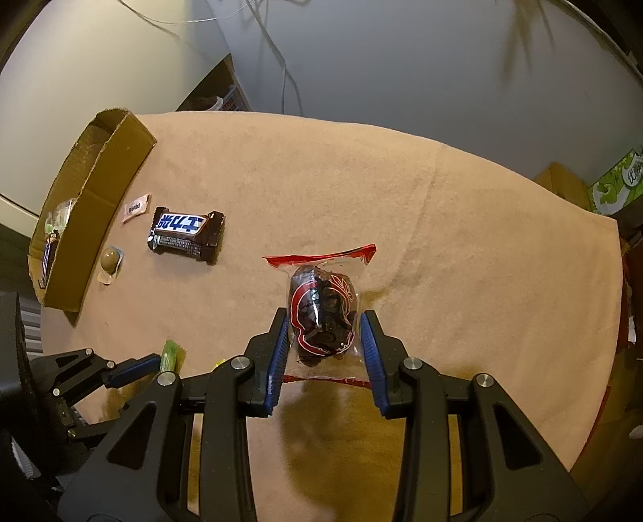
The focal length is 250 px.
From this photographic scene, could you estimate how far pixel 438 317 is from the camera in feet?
0.493

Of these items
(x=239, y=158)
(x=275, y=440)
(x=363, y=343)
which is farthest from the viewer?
(x=239, y=158)

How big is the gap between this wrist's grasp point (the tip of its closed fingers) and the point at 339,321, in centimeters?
3.0

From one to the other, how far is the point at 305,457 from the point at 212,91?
86.6cm

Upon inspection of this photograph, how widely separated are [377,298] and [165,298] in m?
0.173

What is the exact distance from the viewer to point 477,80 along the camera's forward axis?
361mm

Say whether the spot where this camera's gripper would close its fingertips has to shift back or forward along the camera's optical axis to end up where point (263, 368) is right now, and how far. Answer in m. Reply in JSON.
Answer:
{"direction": "back", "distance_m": 0.053}

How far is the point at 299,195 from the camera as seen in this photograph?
188 mm

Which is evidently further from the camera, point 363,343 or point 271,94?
point 271,94

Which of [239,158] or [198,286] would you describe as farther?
[239,158]

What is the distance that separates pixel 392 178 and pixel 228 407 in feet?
0.597

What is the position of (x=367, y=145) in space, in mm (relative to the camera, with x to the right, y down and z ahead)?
(38, -92, 195)

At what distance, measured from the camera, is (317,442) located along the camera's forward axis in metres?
0.137

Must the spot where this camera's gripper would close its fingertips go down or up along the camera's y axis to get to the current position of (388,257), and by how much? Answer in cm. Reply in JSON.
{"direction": "up", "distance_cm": 3.4}

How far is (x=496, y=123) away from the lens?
0.441m

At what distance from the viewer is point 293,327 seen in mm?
104

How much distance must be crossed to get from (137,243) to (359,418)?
0.826 ft

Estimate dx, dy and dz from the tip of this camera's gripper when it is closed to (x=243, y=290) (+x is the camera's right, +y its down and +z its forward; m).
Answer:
(-0.059, -0.010, 0.045)

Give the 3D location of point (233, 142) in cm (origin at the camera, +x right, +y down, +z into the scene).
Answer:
(-8.7, -10.9, 21.4)

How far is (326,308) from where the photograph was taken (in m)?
0.100

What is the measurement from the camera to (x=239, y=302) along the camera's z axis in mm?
172

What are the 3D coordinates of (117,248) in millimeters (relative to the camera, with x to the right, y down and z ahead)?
(-224, -6, 203)

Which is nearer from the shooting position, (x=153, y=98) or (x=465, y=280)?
(x=465, y=280)

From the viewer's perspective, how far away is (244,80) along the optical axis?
0.615 metres

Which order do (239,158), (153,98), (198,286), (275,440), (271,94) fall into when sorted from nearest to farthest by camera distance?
1. (275,440)
2. (198,286)
3. (239,158)
4. (153,98)
5. (271,94)

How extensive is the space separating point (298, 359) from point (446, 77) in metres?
0.602

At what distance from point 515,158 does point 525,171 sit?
0.224 ft
